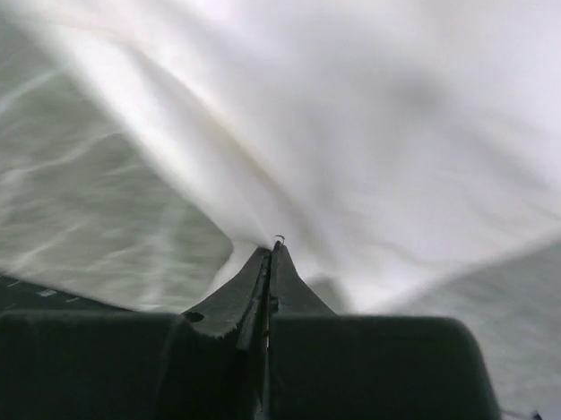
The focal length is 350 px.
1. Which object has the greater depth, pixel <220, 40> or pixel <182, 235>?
Pixel <182, 235>.
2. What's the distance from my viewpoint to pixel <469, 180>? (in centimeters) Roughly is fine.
19 centimeters.
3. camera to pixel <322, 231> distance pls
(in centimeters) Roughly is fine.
20 centimeters.
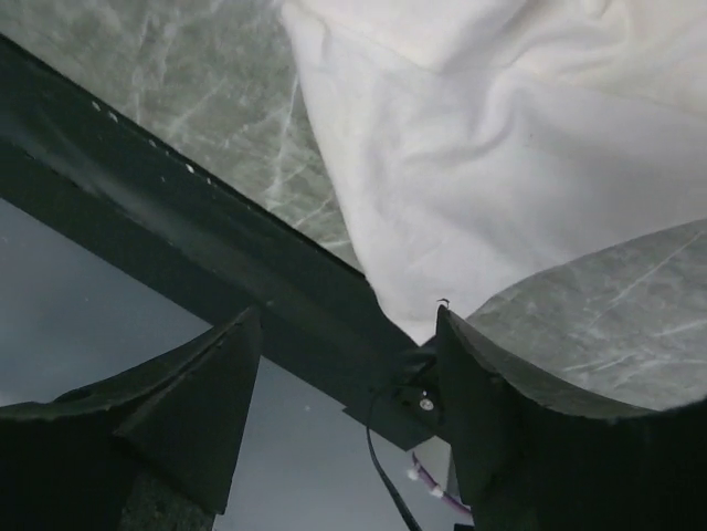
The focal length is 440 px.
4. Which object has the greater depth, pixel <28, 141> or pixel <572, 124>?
Pixel <28, 141>.
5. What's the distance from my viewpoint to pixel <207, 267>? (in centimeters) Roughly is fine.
30 centimeters.
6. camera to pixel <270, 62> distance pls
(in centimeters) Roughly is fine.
21 centimeters.
